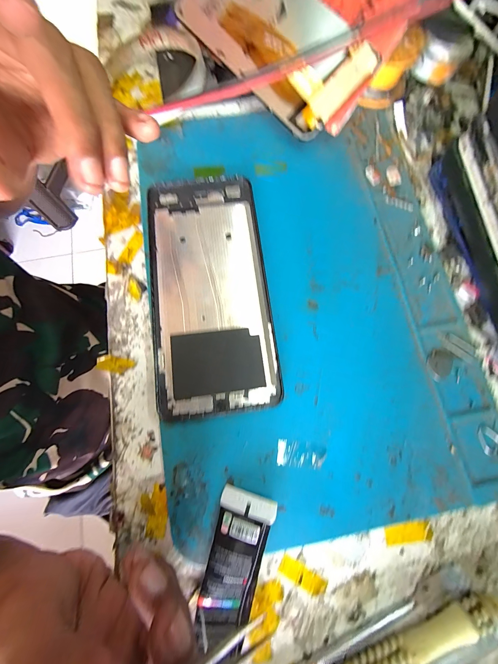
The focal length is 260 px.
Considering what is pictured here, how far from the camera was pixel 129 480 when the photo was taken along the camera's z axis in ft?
0.485

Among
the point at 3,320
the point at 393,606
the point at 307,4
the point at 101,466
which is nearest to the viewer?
the point at 393,606

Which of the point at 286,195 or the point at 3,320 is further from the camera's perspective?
the point at 3,320

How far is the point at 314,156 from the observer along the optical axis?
0.197 m

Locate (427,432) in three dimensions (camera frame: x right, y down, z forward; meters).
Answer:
(0.105, 0.059, 0.155)

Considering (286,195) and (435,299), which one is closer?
(435,299)

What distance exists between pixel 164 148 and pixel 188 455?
219 mm

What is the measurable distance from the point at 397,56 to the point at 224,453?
286 millimetres

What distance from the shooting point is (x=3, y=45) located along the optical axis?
0.103 m

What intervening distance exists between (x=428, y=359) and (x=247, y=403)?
0.385 feet

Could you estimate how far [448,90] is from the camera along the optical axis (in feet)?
0.709

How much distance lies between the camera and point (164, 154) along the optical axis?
200 mm

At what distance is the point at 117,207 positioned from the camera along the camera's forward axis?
7.49 inches

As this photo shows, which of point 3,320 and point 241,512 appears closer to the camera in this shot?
point 241,512

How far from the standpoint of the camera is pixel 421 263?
17.9 cm

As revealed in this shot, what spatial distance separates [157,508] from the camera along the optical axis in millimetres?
144

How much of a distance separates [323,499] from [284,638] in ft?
0.221

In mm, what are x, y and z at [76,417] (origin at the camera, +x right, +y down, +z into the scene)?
(-208, 103, 317)

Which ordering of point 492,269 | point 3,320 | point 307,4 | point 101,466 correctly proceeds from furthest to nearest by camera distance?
point 101,466 > point 3,320 > point 307,4 > point 492,269

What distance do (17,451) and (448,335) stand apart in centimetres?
39.1

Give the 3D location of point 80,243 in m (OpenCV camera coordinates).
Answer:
(-0.769, -0.403, 1.199)

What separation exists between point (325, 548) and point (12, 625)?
133 millimetres

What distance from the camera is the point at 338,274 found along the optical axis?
0.590 feet
